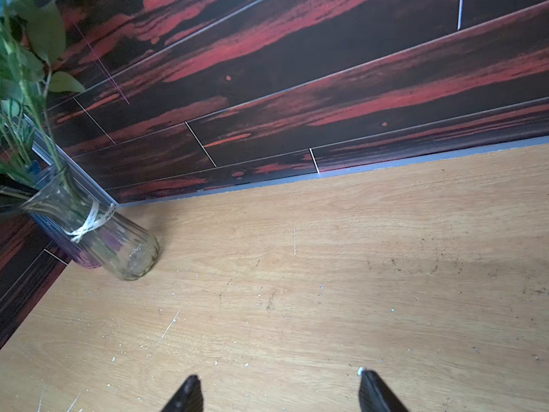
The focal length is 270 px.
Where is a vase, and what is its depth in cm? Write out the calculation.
Position in the image: (116, 241)
Endpoints: (79, 246), (109, 205)
Apparent size = √((109 - 79)² + (246 - 205)²) = 51 px
Actual size ≈ 8.6 cm
Depth = focal length · actual size / apparent size = 270 · 8.6 / 51 = 45.5 cm
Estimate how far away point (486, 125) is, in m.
0.39
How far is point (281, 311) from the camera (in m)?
0.36
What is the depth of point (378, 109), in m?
0.41
